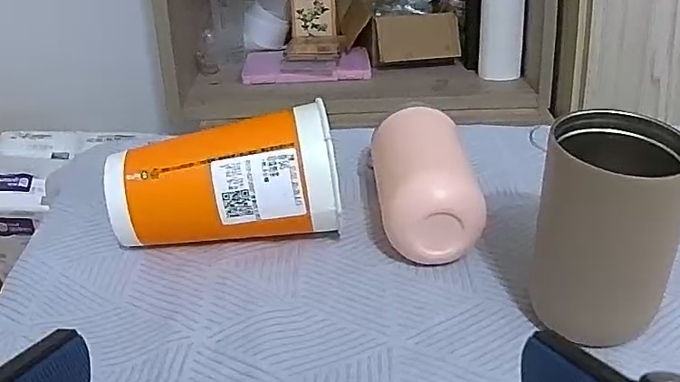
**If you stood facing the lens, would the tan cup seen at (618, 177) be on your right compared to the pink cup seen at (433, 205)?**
No.

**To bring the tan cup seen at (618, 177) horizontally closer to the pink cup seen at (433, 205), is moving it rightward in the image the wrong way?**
Yes.

